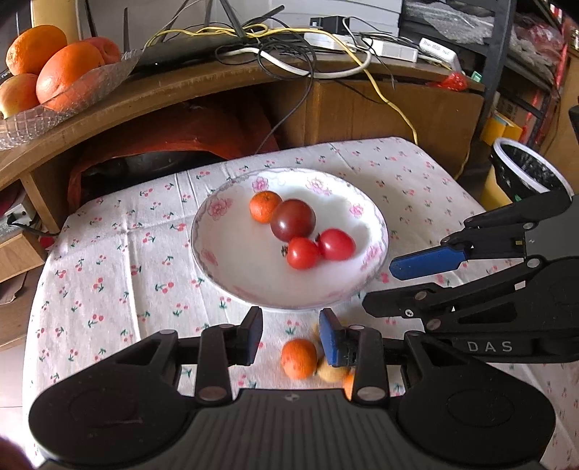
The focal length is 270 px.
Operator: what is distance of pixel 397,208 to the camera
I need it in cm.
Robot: Somewhere near 31.3 centimetres.
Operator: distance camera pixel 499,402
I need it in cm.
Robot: About 4.6 centimetres from the camera.
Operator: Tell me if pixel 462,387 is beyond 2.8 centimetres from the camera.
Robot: Yes.
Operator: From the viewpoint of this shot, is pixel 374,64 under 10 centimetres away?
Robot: No.
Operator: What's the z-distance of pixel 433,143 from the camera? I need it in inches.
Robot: The depth is 18.4 inches.
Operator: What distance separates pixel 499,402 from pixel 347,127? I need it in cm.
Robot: My estimate is 41.2 centimetres.
